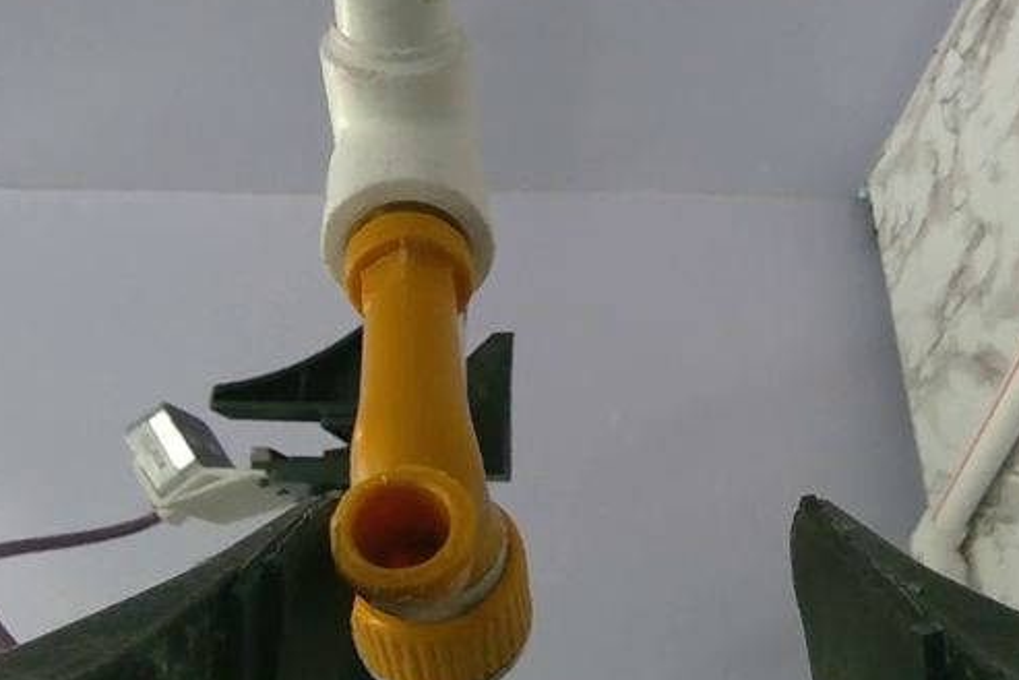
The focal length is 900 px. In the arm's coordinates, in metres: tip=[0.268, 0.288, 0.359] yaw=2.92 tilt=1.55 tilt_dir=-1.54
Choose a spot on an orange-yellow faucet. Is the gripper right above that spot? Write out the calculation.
Orange-yellow faucet: pixel (426, 542)
Spot straight below the gripper: right of the picture
Offset right in the picture ≈ 0.011 m (measured parallel to the ground, though from here the point appears left of the landing spot)
Offset up in the picture ≈ -0.008 m
Picture right, in the arm's axes = (cos(yaw), sin(yaw)) = (cos(2.92), sin(2.92)) = (-0.976, 0.220)
Picture up, in the arm's axes = (-sin(yaw), cos(yaw)) = (-0.220, -0.976)
Move = offset right * picture right + offset up * picture up = 0.011 * (-0.976, 0.220) + (-0.008) * (-0.220, -0.976) = (-0.009, 0.010) m
Goal = tip + move = (0.268, 0.288) + (-0.009, 0.010) = (0.259, 0.298) m
Length of the move = sqrt((-0.009)^2 + 0.010^2) = 0.013 m
Lined up (within 0.02 m)? 0.013 < 0.02, so yes
